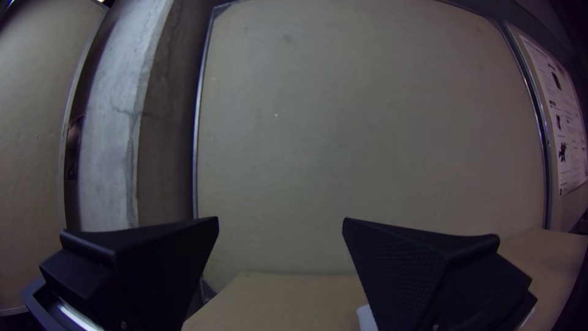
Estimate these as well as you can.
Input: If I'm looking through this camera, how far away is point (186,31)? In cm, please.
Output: approximately 64.0cm
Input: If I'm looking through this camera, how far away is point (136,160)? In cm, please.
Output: approximately 46.9cm
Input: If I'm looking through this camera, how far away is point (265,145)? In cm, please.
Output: approximately 62.5cm
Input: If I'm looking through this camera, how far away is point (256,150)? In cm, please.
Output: approximately 63.0cm
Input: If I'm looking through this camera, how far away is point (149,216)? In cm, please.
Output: approximately 49.6cm
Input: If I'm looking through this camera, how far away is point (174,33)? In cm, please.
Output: approximately 57.9cm
